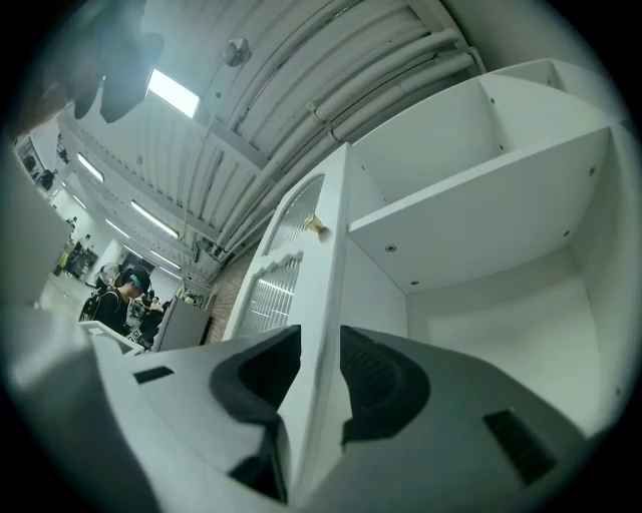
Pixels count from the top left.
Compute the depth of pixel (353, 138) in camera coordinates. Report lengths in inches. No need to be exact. around 31 inches
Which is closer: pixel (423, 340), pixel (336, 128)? pixel (423, 340)
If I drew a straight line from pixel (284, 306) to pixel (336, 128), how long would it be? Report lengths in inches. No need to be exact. around 40 inches
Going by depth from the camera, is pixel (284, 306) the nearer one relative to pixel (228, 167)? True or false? true
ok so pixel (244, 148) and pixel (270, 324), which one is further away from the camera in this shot pixel (244, 148)
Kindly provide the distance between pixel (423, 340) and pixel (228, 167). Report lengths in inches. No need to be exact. around 82 inches
